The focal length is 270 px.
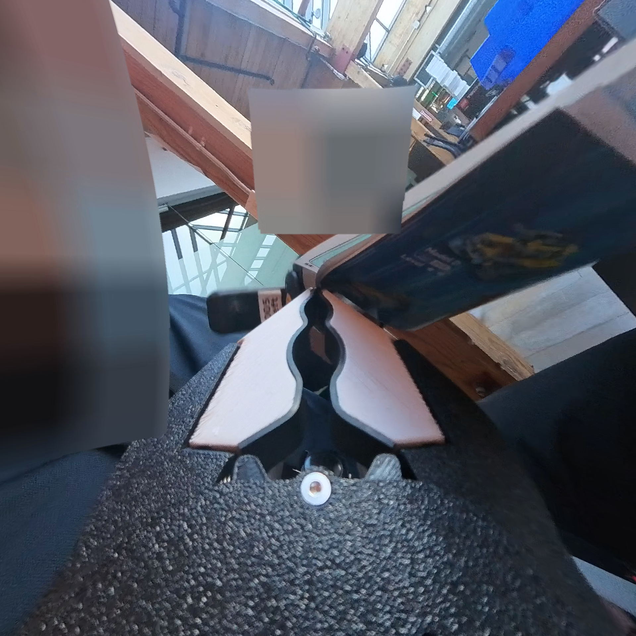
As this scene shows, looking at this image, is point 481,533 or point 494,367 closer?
point 481,533

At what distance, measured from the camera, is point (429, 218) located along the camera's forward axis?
0.283 ft

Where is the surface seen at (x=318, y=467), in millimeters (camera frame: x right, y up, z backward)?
(0, -103, -184)

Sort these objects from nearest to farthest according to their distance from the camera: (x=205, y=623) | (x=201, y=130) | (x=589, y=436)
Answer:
(x=205, y=623), (x=589, y=436), (x=201, y=130)

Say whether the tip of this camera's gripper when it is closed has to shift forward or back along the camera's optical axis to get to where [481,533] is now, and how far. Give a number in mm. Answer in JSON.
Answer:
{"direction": "back", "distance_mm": 107}

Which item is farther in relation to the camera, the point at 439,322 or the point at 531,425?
the point at 439,322

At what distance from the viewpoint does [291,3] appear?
13.134 feet

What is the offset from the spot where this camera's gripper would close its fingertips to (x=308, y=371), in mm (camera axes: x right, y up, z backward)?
(-10, -74, -148)

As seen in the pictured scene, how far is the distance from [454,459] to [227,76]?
13.963ft

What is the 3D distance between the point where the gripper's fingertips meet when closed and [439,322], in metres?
0.800

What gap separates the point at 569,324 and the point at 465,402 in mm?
1303

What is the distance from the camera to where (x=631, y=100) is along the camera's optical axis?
0.052m

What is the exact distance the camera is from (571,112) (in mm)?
55

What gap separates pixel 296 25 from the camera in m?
3.204

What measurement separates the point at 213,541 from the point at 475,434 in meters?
0.061

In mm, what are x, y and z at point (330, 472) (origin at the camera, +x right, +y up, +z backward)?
(8, -106, -183)

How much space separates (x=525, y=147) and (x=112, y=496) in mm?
117

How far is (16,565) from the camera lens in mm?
135

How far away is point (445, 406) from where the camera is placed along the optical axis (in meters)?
0.073

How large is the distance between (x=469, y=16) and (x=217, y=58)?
3520 mm

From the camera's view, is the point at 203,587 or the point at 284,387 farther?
the point at 284,387

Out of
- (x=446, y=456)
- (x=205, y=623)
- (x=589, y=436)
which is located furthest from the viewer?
(x=589, y=436)

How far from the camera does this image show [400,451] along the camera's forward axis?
0.062 m

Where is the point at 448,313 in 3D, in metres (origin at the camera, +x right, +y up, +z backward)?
(0.070, 0.002, -0.144)

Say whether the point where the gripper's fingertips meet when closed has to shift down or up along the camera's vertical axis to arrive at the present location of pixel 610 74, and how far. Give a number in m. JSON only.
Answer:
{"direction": "up", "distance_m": 0.034}

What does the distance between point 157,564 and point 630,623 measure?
8.91 inches

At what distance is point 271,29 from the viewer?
9.687ft
